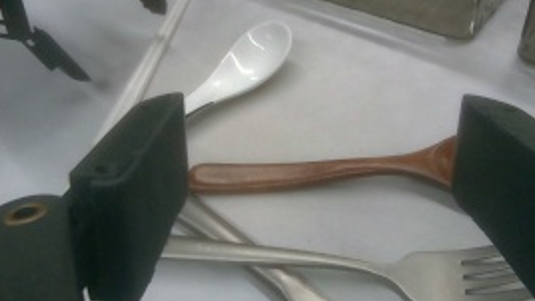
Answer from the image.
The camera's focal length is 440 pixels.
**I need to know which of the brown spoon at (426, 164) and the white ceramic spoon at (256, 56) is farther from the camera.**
It would be the white ceramic spoon.

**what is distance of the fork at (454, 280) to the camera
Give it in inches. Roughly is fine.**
About 6 in.

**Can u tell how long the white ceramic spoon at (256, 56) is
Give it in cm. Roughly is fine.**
7 cm end to end.

